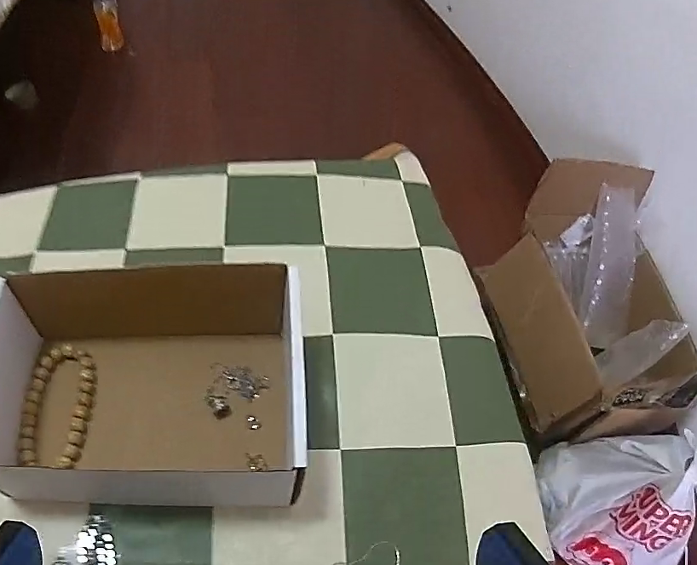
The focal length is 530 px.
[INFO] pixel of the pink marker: no pink marker in view
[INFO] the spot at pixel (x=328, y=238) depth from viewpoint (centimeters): 40
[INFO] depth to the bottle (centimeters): 132
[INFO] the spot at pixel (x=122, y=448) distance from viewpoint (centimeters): 28
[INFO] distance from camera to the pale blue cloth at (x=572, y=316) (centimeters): not in frame
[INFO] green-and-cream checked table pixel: (x=381, y=394)
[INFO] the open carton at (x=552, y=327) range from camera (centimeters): 74
